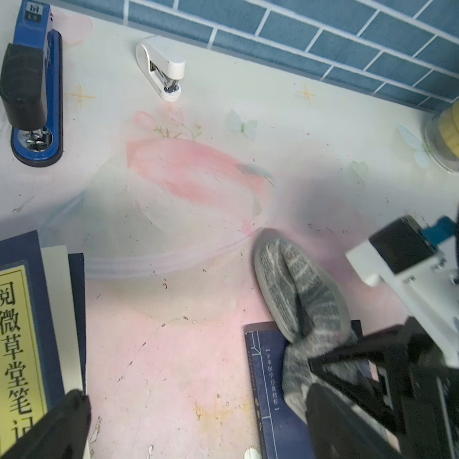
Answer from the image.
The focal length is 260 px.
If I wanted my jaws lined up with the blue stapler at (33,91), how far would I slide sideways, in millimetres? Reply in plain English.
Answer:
To line the gripper up with the blue stapler at (33,91), it needs to move 124mm to the left.
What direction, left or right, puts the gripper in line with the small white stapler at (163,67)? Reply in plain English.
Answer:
The small white stapler at (163,67) lies to the gripper's left.
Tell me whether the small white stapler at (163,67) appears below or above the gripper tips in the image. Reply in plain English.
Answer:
In the image, the small white stapler at (163,67) is above the gripper tips.
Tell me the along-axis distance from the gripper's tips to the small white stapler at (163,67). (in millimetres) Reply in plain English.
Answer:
The forward distance from the fingertips along the gripper's axis to the small white stapler at (163,67) is 266mm.
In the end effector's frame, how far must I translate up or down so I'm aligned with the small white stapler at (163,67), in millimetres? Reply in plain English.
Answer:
The up/down move of the end effector in its own frame that lines it up with the small white stapler at (163,67) is 122mm up.
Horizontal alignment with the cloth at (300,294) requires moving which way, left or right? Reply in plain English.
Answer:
To bring the tool in line with the cloth at (300,294), nudge it right.
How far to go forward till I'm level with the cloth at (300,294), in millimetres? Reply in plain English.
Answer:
The remaining forward travel before the fingers are even with the cloth at (300,294) is 147mm.
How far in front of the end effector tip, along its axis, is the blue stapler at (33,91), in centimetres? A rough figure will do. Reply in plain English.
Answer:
Along the gripper's pointing direction, the blue stapler at (33,91) lies ahead of the fingertips by 16cm.
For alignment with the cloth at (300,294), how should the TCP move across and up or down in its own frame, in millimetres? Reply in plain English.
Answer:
The sideways and vertical offset from the gripper's axis to the cloth at (300,294) is 103mm to the right and 71mm down.
